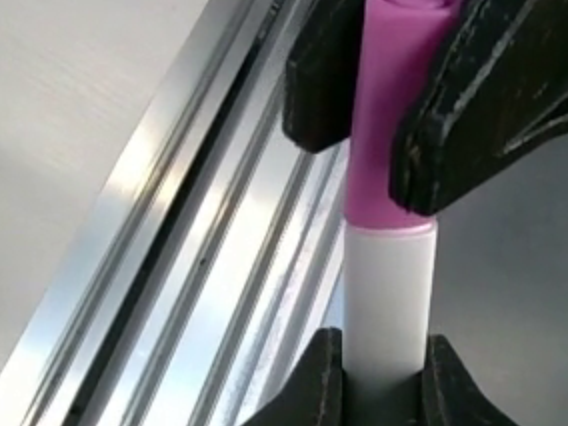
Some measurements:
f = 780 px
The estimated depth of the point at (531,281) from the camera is 525 mm.
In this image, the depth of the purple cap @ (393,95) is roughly 91 mm.
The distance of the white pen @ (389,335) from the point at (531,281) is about 441 mm.
